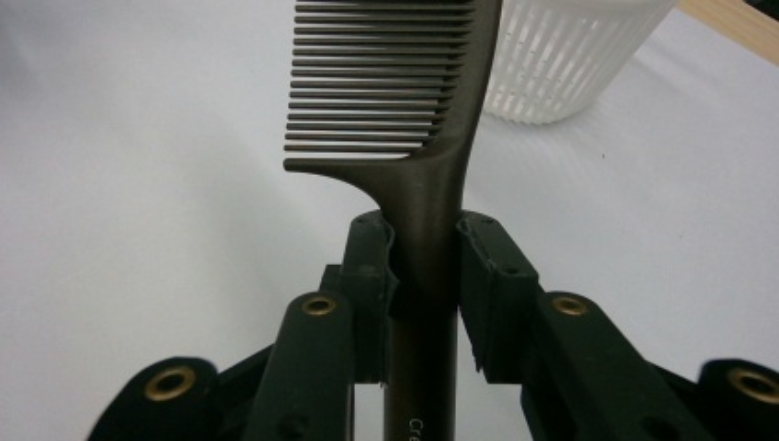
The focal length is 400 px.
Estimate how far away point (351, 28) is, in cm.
9.2
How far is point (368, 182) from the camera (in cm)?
9.1
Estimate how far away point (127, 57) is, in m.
0.268
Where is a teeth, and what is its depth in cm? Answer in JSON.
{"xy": [379, 50], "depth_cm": 9.2}
